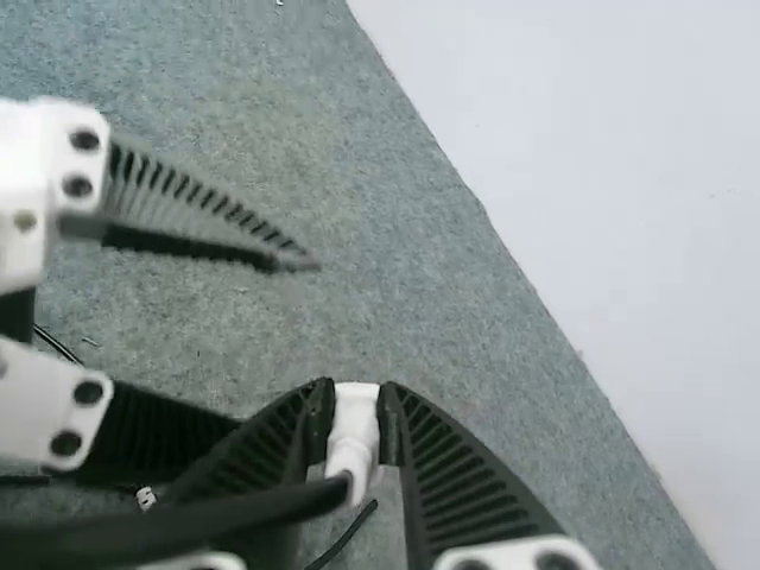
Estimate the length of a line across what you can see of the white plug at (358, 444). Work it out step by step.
Real size: about 1.1 cm
Opposite edges: (327, 442), (379, 446)
Size in the image = sqrt((379 - 327)^2 + (446 - 442)^2) = 52 px
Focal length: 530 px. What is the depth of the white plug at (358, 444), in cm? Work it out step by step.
Depth = focal length * real size / size in the image = 530 * 1.1 / 52 = 11.2 cm
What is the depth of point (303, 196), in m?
0.424
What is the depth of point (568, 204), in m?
0.462
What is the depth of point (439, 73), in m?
0.524
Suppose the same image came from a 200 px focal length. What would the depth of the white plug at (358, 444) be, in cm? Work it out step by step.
Depth = focal length * real size / size in the image = 200 * 1.1 / 52 = 4.2 cm
